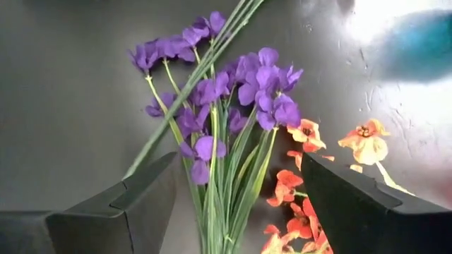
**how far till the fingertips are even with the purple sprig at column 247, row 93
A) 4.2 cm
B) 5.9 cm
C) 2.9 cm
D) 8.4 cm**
D

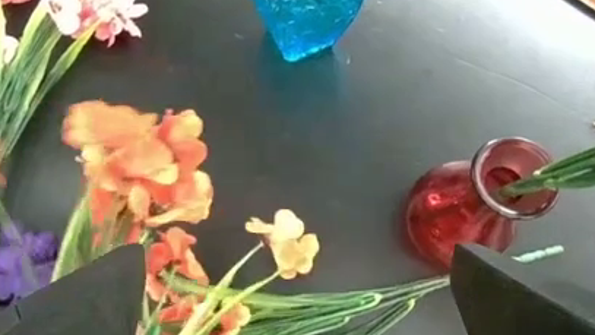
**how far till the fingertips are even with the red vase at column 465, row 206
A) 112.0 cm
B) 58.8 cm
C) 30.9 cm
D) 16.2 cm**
D

